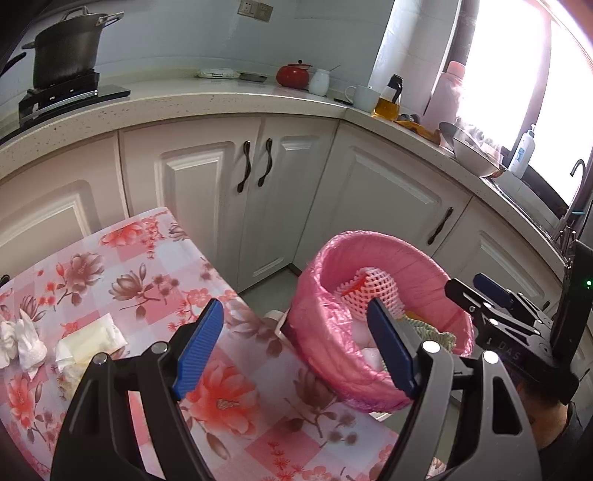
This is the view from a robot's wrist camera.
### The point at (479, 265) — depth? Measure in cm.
48.5cm.

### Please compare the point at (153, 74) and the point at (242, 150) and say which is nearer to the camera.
The point at (242, 150).

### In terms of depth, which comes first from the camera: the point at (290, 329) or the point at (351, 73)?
The point at (290, 329).

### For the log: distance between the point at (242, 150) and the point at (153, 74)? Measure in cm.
59.5cm.

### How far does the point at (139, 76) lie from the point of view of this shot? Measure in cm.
51.0cm.

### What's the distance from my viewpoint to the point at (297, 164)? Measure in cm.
63.4cm.

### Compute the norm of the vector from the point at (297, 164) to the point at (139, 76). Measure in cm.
69.5cm.

